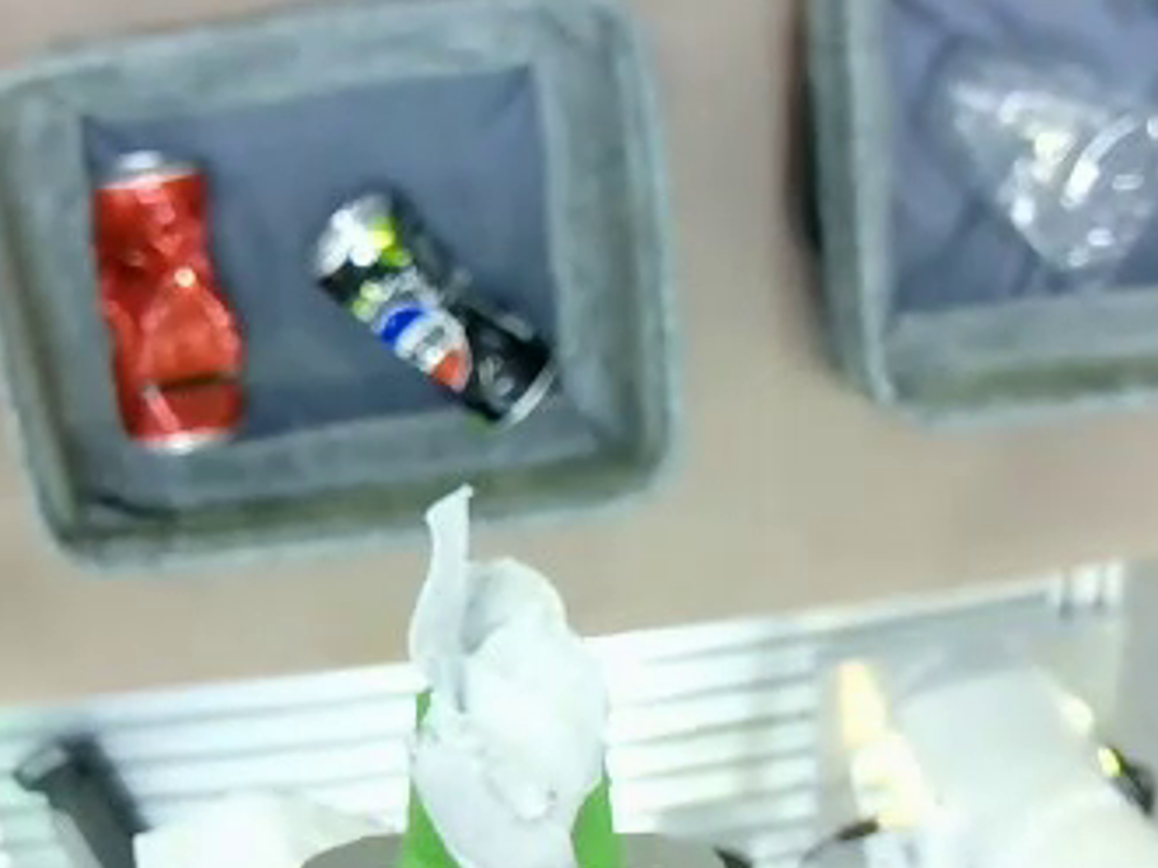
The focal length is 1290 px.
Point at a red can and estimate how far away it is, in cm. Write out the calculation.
Pixel: (180, 344)
Edge pixels: (144, 157), (192, 447)
Apparent size = √((192 − 144)² + (447 − 157)²) = 294 px
Physical size ≈ 13.0 cm
Depth = focal length × physical size / apparent size = 1290 × 13.0 / 294 = 57.0 cm
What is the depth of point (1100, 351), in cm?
59.6
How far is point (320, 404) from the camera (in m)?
0.608
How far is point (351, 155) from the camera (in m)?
0.570
